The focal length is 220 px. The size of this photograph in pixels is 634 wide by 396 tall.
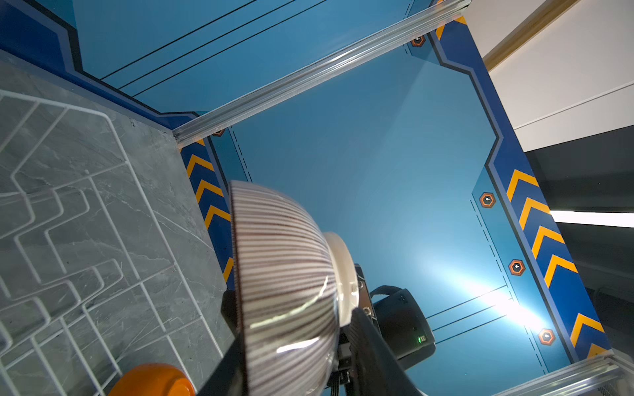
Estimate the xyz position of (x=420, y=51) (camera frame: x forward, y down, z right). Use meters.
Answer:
(0.676, -0.406, 0.341)

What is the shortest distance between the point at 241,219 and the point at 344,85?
2.303 ft

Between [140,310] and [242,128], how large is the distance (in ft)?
1.685

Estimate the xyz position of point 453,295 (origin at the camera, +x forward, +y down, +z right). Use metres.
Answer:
(0.640, 0.273, 0.417)

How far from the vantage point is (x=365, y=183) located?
0.674 meters

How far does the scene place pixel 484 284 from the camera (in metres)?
0.634

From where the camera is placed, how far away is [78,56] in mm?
379

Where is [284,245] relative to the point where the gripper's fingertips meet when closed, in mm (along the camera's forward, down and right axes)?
(-9, -32, -9)

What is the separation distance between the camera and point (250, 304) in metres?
0.069

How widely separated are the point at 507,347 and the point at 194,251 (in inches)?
34.76

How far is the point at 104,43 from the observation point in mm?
376

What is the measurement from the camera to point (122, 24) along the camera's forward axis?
0.361 meters

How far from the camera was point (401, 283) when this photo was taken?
654 mm

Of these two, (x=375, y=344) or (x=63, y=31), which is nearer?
(x=375, y=344)

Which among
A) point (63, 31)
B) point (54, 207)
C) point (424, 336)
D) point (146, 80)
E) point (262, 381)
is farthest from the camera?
point (146, 80)

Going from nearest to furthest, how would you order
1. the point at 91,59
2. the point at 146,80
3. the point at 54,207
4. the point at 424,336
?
1. the point at 424,336
2. the point at 54,207
3. the point at 91,59
4. the point at 146,80

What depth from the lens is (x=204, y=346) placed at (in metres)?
0.460

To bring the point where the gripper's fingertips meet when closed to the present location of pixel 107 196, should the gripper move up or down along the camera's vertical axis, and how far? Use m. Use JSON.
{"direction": "up", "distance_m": 0.048}

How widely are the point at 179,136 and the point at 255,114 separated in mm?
242

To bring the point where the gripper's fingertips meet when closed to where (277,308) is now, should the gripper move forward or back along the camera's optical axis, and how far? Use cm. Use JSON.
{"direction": "back", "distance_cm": 2.1}

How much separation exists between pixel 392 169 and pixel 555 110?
1277 millimetres

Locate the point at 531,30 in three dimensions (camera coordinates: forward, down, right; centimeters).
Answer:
(101.6, -70.2, 102.1)

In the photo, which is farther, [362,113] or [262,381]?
[362,113]

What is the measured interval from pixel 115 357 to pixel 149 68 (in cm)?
48.0

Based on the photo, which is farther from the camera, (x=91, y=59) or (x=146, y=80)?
(x=146, y=80)

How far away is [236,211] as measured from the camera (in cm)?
8.3

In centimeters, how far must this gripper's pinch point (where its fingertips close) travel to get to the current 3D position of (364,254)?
60.7
